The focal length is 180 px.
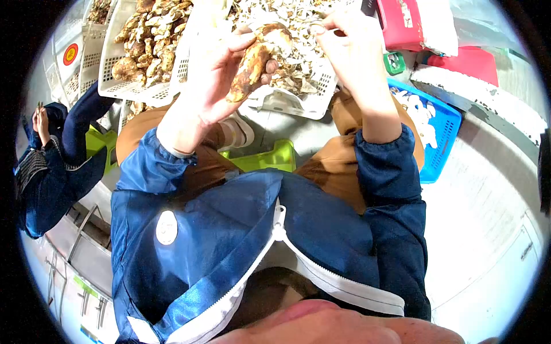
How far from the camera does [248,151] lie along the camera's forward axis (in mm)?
866

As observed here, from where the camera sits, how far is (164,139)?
18.7cm

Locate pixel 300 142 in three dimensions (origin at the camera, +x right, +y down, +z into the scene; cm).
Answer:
(7.0, -14.4, 83.0)

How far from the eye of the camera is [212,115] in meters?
0.198

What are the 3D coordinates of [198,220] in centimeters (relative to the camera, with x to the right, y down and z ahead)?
(-7.1, 3.8, 12.7)

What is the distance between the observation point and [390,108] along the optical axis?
0.182 meters

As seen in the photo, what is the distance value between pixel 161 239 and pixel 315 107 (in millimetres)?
398

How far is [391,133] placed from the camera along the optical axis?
0.196m

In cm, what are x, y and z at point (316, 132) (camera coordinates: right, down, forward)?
(14.5, -18.8, 79.1)

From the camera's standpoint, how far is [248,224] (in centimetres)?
13.2

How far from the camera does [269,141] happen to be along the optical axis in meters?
0.817

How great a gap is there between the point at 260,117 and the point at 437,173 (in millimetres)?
965

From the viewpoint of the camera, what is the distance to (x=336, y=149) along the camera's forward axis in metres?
0.394

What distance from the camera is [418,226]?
0.675ft

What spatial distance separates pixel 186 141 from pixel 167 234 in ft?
0.411
